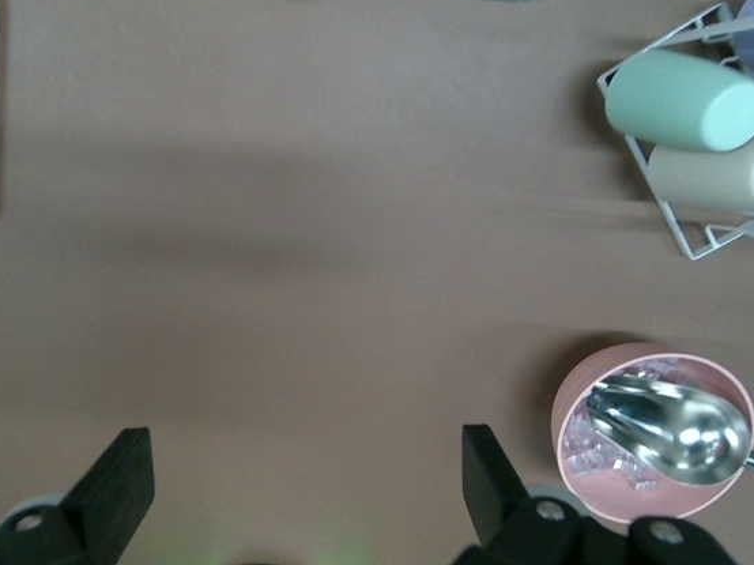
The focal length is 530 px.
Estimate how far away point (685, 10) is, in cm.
51.2
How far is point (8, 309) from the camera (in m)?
0.59
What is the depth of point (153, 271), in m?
0.58
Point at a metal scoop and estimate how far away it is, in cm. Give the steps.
Position in the image: (667, 428)
Edges: (664, 472), (704, 390)
Size in the image = √((704 − 664)² + (472 − 390)²) = 91 px
True size ≈ 9.4 cm
Depth = focal length × true size ÷ size in the image = 530 × 9.4 ÷ 91 = 54.7 cm
